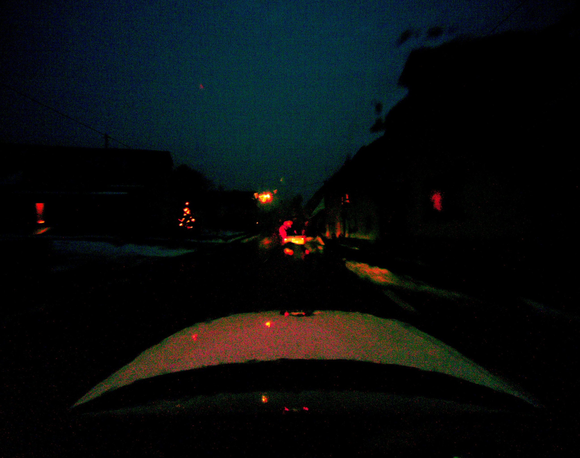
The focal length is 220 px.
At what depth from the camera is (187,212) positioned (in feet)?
83.4

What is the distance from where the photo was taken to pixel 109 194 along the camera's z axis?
18527 millimetres

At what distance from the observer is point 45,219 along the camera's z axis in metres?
19.3

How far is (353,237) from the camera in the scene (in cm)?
1866

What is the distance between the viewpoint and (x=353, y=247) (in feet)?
47.6

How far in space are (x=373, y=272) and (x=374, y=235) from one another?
8.73 m

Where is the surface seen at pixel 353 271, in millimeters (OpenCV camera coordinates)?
(1990, 1455, 7271)

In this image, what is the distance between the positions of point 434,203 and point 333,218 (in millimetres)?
14663

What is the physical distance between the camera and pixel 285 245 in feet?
51.4

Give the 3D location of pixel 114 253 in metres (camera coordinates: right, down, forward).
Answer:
(-9.28, 1.34, 11.22)

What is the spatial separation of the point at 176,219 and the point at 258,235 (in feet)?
38.1

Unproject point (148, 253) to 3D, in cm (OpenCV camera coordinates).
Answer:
(-829, 143, 1234)

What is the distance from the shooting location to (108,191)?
20.3 meters

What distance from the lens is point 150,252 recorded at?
494 inches

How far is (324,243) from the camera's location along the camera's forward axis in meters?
18.4

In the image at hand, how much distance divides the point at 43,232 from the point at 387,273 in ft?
88.7
